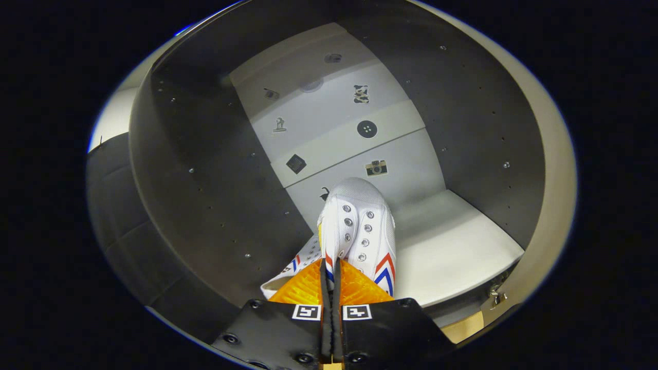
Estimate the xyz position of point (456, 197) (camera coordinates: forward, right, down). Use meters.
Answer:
(0.263, 0.237, 0.013)

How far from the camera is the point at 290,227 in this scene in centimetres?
32.5

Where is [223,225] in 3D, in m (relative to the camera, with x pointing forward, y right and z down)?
(0.195, -0.153, 0.054)

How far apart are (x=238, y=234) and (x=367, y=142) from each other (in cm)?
29.5

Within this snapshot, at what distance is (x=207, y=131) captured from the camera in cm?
22.0

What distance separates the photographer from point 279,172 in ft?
1.20

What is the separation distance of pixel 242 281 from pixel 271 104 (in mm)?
406

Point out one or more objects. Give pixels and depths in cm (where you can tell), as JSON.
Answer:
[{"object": "metal latch", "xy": [496, 295]}, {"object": "white shelf", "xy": [452, 246], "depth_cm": 17.6}, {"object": "pale back panel", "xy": [334, 128], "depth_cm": 32.0}, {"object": "open shoe cabinet", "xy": [205, 169], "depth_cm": 20.0}]

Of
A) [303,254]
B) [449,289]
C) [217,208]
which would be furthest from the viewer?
[303,254]

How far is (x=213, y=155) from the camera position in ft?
0.72

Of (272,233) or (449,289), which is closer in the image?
(449,289)

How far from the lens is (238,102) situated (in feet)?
1.06

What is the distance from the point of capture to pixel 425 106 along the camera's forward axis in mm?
231

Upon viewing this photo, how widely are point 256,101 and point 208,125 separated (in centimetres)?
15.9

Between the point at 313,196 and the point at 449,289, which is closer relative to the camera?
the point at 449,289

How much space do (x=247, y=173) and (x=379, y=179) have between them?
25.8cm

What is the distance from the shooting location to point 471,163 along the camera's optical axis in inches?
7.29

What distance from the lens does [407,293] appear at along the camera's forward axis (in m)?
0.15
